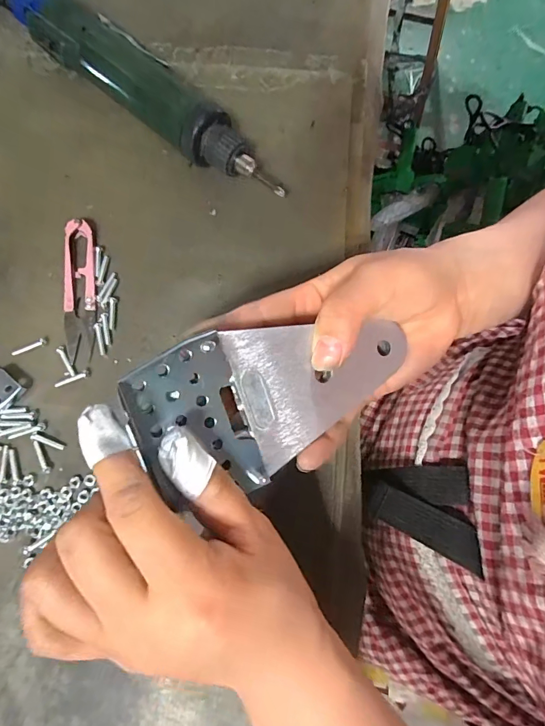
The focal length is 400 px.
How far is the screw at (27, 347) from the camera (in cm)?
27.3
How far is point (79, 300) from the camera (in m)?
0.28
